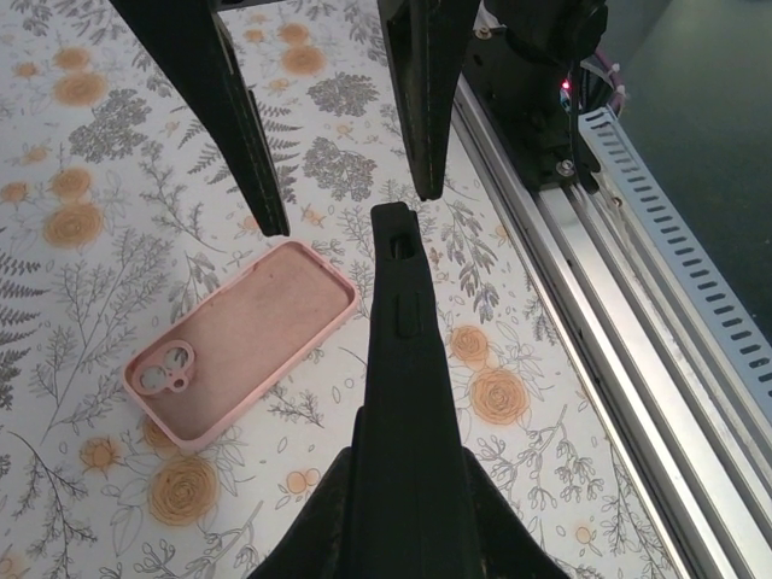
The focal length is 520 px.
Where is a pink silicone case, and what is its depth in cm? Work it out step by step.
Location: (241, 338)
Endpoints: (151, 417), (331, 266)
Apparent size = √((331 - 151)² + (417 - 266)²) = 235 px
True size ≈ 15.4 cm
Depth = focal length × true size / apparent size = 520 × 15.4 / 235 = 34.1 cm
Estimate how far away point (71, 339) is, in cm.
34.1
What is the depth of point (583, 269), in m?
0.406
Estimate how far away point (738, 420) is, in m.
0.352
